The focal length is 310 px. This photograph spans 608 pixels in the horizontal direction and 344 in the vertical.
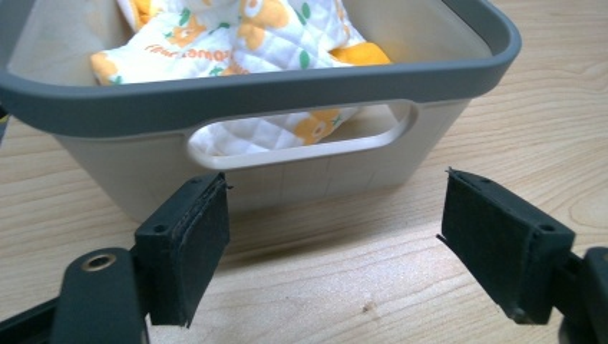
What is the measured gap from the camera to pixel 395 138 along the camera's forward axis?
13.1 cm

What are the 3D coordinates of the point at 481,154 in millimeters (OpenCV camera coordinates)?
(121, -12, 213)

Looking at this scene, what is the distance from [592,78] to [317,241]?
321 mm

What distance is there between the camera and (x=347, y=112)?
16.7 cm

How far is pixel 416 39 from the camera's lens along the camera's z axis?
18.7 cm

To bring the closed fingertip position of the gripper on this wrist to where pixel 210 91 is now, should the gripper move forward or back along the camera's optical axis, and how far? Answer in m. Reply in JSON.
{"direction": "back", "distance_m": 0.027}

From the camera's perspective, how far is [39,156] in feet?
0.570

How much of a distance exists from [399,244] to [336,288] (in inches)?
1.69

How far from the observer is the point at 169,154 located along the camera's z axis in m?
0.107

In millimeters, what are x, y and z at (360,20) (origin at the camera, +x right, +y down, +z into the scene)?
(44, -120, 245)

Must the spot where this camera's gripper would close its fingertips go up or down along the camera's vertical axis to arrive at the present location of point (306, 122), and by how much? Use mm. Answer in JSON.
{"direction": "up", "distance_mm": 31}

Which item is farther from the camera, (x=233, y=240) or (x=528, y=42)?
(x=528, y=42)

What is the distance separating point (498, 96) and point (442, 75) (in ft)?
0.626

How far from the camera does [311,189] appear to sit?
15.9 centimetres

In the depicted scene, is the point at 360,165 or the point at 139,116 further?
the point at 360,165

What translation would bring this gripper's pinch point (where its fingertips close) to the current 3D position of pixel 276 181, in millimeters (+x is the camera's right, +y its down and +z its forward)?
(-22, -3, 28)

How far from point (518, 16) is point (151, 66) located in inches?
15.83

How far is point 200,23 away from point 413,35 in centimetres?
13.5

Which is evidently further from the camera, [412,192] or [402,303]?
[412,192]

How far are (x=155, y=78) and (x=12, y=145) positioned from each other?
97 mm

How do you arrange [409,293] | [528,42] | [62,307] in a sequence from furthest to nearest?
[528,42] > [409,293] > [62,307]

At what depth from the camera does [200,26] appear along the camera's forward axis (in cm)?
19.8

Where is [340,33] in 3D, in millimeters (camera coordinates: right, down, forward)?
(22, -84, 188)

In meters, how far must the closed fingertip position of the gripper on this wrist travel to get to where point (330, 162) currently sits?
0.025

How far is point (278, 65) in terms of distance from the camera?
0.131 metres

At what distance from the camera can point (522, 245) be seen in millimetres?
69

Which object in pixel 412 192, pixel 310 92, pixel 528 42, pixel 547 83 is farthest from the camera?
pixel 528 42
